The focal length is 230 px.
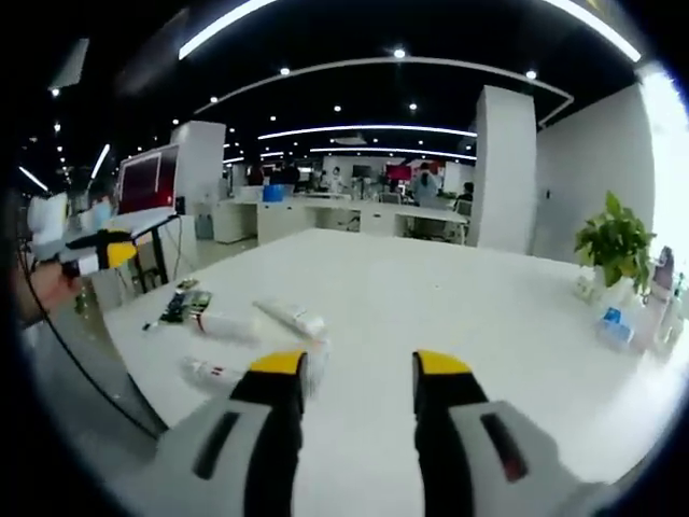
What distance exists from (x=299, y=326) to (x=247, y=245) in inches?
138.75

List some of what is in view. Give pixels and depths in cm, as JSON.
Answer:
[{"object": "white table", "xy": [452, 312], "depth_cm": 46.2}, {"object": "white tabletop", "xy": [431, 312], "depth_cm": 46.4}, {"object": "white pillar", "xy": [506, 172], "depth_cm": 212.1}]

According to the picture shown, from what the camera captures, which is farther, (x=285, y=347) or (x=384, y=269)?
(x=384, y=269)

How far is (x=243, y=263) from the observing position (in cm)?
70.0

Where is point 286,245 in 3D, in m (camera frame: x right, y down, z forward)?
(-0.299, -0.035, 0.936)

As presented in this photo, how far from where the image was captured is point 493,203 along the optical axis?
228.2 cm

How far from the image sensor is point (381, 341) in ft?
1.22

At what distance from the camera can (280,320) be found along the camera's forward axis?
413 millimetres

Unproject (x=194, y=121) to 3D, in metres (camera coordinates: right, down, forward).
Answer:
(-3.403, -2.767, 3.187)

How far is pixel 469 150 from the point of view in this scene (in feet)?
15.13

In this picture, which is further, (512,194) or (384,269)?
(512,194)

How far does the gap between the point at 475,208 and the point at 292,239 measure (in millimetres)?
2566

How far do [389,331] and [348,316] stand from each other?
0.09 meters

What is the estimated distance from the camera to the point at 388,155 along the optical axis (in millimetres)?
5192

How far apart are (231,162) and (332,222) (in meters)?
3.81

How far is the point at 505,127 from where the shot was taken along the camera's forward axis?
1.96 meters

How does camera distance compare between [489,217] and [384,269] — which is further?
[489,217]

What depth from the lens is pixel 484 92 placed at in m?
1.91
